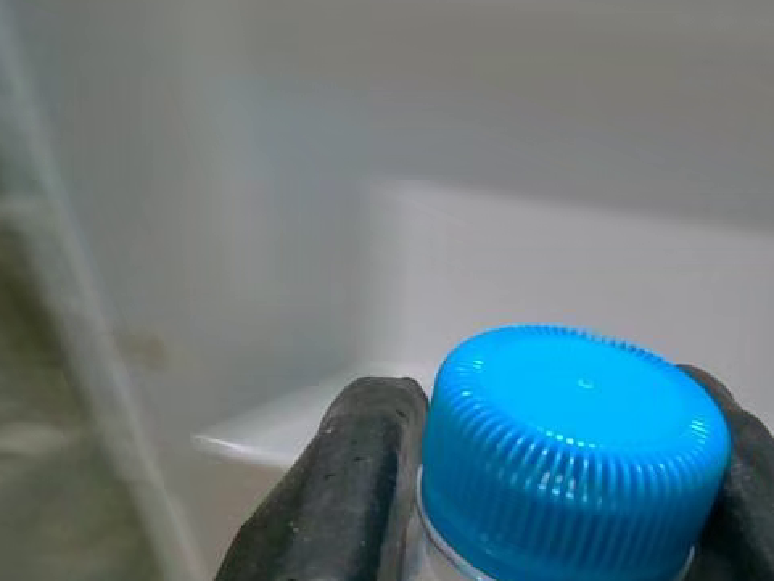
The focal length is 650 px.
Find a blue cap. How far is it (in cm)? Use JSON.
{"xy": [575, 449], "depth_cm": 6.0}
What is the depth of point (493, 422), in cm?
6.3
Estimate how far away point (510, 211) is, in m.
0.26
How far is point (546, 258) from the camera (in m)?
0.27
